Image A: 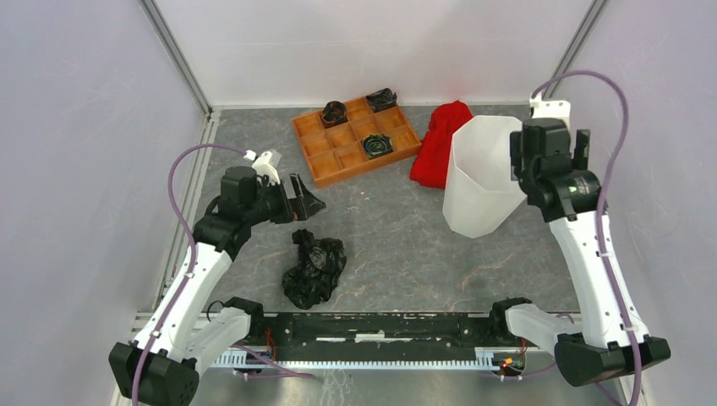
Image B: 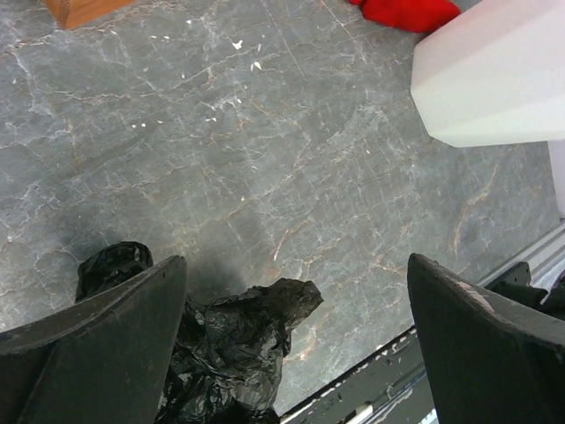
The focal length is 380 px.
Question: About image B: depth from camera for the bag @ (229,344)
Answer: 23.0 cm

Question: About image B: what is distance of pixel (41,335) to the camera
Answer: 7.6 cm

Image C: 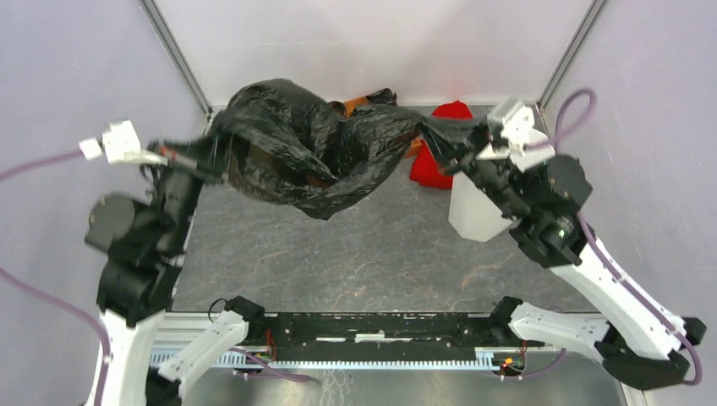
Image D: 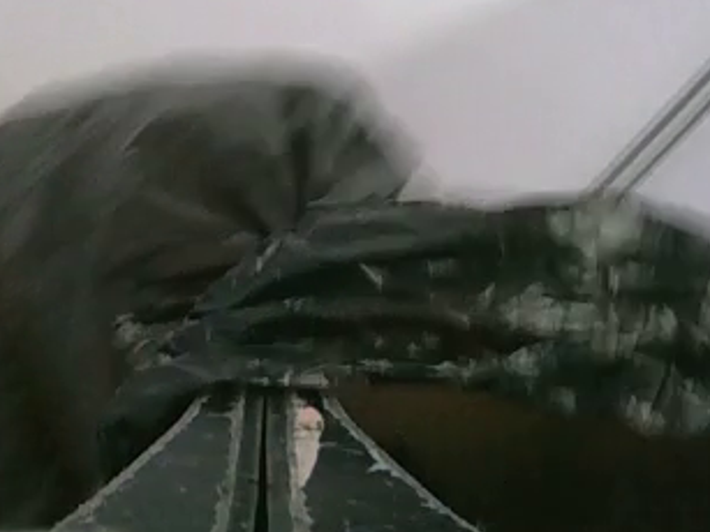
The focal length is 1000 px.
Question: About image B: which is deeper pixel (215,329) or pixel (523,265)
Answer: pixel (523,265)

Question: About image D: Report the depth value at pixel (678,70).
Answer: 103.8 cm

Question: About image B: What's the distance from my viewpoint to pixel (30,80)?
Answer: 26.8 cm

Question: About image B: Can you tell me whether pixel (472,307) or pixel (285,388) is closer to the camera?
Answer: pixel (472,307)

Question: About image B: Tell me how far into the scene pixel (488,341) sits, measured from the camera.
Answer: 8.2 cm

